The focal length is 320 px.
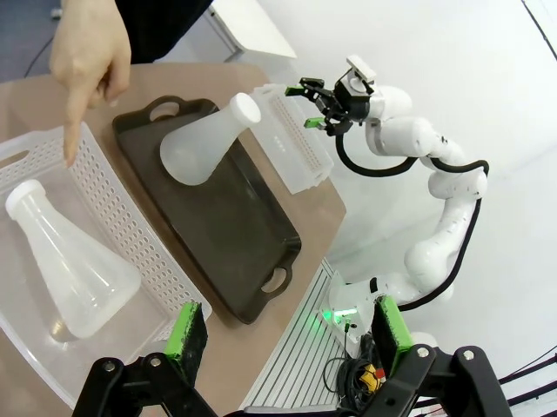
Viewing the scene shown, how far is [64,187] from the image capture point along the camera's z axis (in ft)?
1.125

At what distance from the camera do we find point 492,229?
4.830ft

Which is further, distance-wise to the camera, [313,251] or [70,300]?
[313,251]

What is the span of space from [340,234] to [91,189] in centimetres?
164.4

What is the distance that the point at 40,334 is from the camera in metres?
0.252

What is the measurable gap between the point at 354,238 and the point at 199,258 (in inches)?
58.61

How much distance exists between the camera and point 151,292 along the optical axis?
15.26 inches

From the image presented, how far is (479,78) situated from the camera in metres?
1.224

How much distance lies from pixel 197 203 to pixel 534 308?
216.2cm

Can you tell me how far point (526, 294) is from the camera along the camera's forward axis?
4.922ft

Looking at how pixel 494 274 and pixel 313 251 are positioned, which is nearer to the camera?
pixel 313 251

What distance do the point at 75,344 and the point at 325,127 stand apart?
562 mm

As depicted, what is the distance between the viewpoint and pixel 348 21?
1.354 metres

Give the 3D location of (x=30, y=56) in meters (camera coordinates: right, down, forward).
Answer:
(-1.199, -0.761, 1.039)

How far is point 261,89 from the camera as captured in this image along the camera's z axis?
770 millimetres

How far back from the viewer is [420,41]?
126.9cm

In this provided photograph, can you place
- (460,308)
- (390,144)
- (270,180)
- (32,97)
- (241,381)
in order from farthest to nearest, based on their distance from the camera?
(460,308) > (270,180) > (390,144) > (241,381) > (32,97)

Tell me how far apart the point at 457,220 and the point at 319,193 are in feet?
1.388

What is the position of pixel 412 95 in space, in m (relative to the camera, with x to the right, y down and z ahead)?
(0.674, -0.584, 1.403)

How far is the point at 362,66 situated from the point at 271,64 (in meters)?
1.134

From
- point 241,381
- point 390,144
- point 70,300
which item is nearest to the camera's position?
point 70,300

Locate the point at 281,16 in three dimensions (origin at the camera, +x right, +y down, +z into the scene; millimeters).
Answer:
(18, -1044, 1455)

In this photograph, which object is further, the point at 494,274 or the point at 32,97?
the point at 494,274
